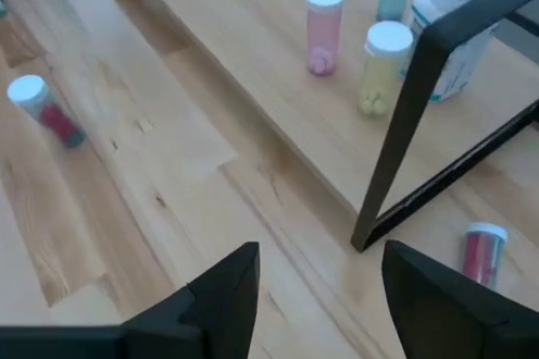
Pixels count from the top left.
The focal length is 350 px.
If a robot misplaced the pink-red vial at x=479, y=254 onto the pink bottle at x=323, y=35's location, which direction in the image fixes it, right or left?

right

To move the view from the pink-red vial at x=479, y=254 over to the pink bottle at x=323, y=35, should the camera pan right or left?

left

